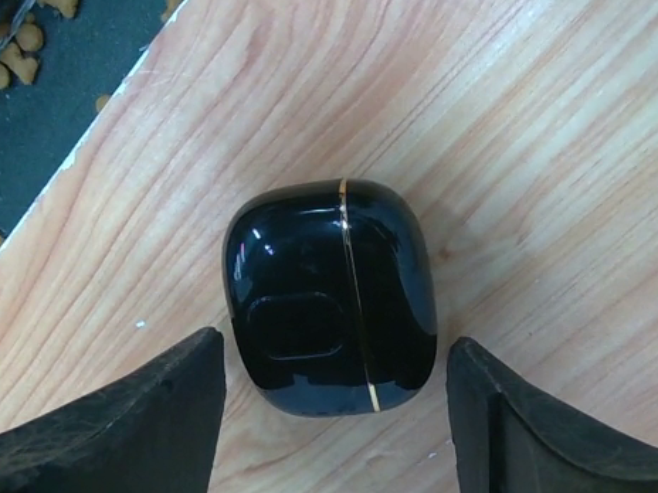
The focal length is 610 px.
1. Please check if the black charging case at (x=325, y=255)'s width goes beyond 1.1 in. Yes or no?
Yes
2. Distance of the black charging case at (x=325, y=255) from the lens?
Around 123 mm
